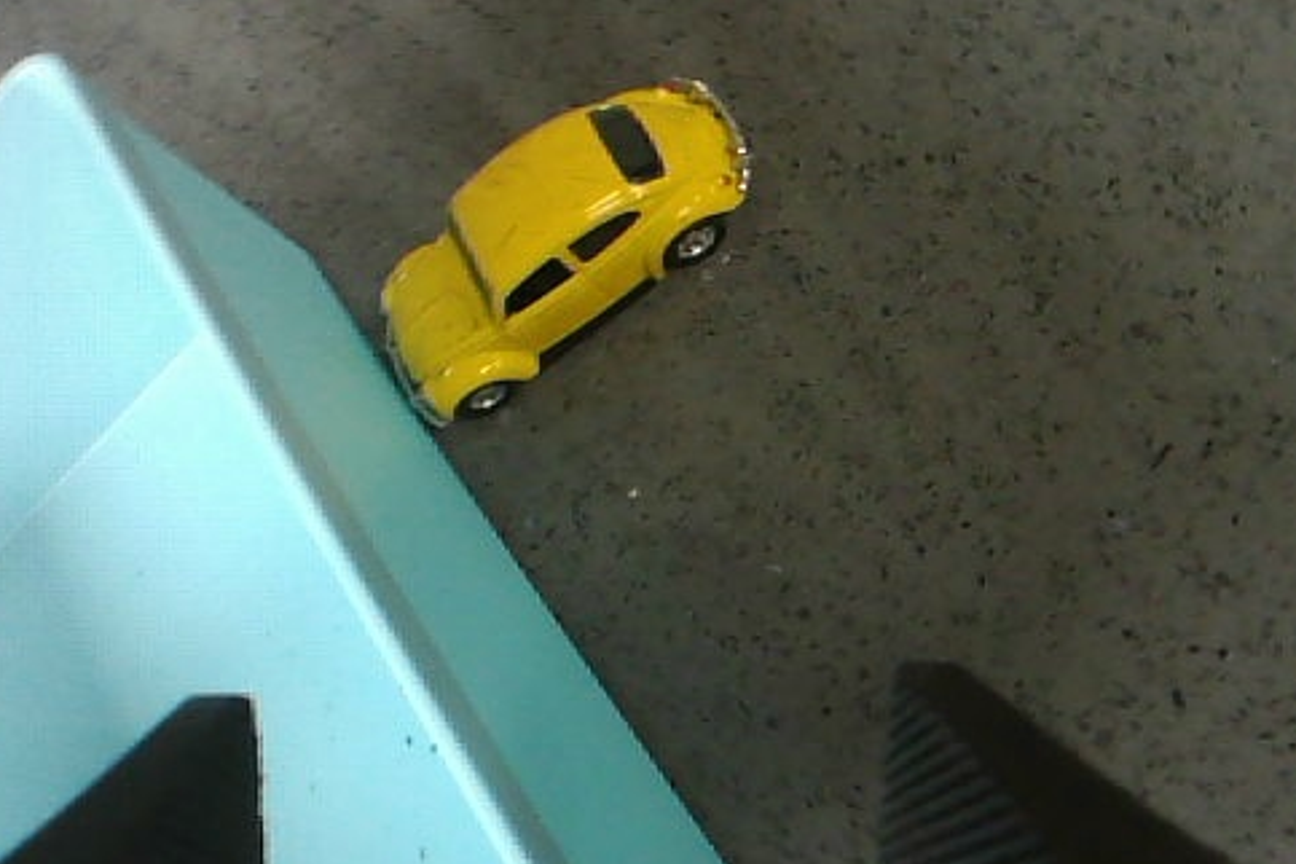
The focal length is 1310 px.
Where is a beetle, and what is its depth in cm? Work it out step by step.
Pixel: (567, 250)
Opposite edges: (391, 355), (727, 115)
Span in the image = √((727 − 391)² + (355 − 115)²) = 413 px
Actual span ≈ 11.2 cm
Depth = focal length × actual span / span in the image = 1310 × 11.2 / 413 = 35.5 cm
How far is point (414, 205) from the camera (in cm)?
39.9
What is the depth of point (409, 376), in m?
0.36
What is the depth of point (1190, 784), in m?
0.26
